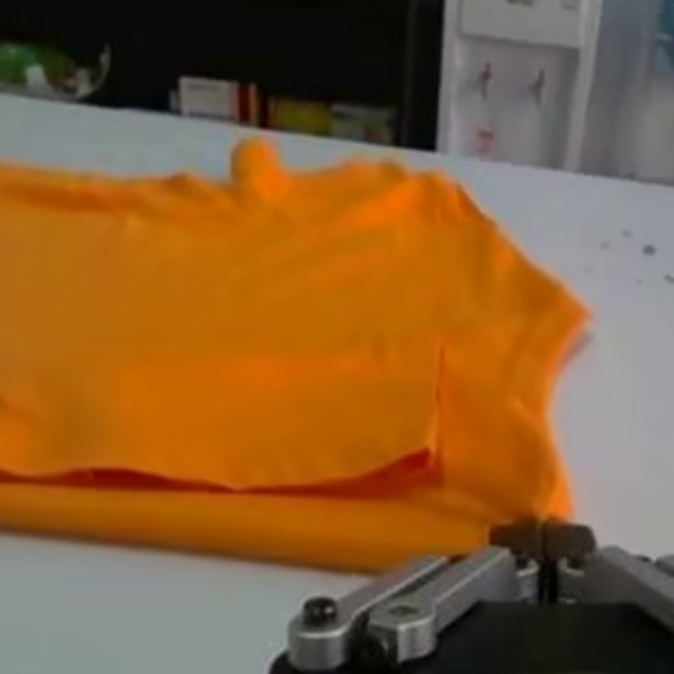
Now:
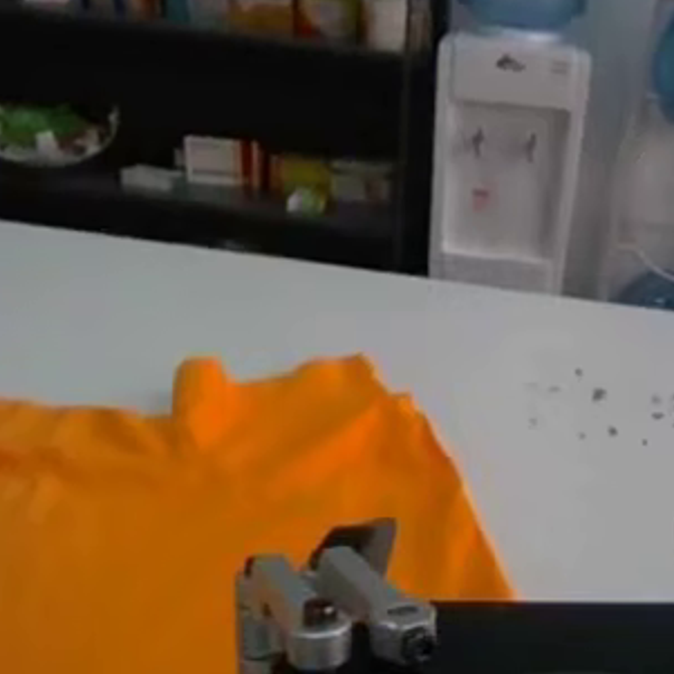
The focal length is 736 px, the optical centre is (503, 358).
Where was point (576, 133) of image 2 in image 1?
[586, 71]
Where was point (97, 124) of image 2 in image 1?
[87, 66]
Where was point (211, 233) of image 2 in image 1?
hidden
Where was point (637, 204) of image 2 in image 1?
[641, 157]
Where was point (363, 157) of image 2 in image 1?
[365, 102]
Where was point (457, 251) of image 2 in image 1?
hidden
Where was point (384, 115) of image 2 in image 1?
[385, 59]
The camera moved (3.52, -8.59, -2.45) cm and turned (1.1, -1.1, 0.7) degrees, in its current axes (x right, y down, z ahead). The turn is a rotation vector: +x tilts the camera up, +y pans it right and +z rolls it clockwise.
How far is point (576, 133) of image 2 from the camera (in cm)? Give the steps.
Match in image 1: (586, 71)
Lens distortion: small
Corrected for the turn = (586, 71) rotated by (-1.1, 1.1, -0.7) degrees = (596, 85)
Shift in y = 85 - 133 = -48 px
Pixels from centre = 85 - 358 = -273 px
Depth = (focal length * move down - pixels from centre * move ahead) / shift = (736 * (-8.59) - (-273) * (-2.45)) / (-48) = (-6322.24 - 668.85) / (-48) = -6991.09 / (-48) = 145.6 cm
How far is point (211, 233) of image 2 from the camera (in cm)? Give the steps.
Match in image 1: hidden, so can't triangulate
Estimated depth ≈ 202.9 cm
